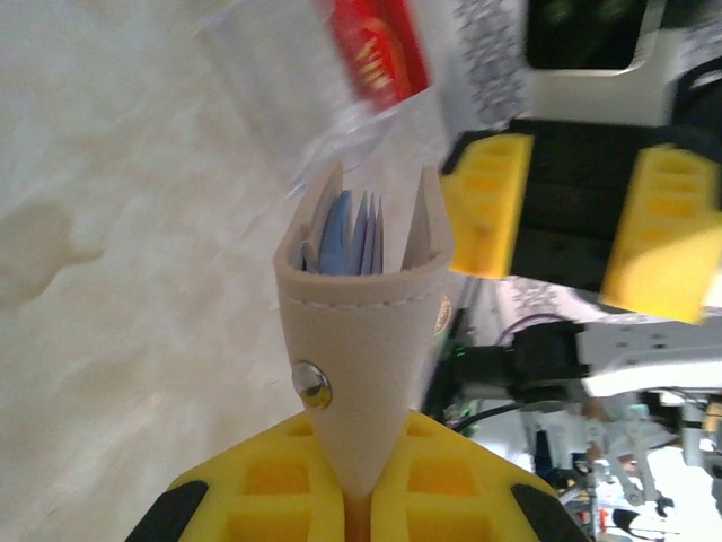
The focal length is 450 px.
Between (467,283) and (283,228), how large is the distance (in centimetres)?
43.5

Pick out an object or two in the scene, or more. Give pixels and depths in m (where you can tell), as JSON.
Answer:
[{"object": "clear plastic case", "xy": [282, 79]}, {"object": "red credit card", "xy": [378, 45], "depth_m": 0.284}, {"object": "tan card holder", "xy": [361, 328], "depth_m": 0.053}]

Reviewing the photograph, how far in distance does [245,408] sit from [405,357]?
0.19m

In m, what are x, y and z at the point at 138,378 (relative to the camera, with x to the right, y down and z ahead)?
(-0.085, 0.041, 0.174)

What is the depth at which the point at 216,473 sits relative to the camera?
0.219ft

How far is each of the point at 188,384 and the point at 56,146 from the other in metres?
0.11

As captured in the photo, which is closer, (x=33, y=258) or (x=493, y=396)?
(x=33, y=258)

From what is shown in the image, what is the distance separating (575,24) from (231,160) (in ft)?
0.55

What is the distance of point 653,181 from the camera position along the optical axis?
133 mm

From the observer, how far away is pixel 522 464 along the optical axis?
90.2cm

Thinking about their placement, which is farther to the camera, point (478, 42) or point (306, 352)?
point (478, 42)

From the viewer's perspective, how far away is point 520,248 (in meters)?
0.20

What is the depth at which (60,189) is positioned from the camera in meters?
0.16

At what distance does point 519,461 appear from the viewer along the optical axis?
2.848ft

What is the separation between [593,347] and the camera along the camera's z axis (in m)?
0.43

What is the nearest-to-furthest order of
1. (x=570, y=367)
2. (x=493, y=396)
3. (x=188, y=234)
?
(x=188, y=234) < (x=570, y=367) < (x=493, y=396)

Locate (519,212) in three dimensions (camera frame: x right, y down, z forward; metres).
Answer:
(0.071, -0.027, 0.190)

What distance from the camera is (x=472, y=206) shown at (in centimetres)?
13.7
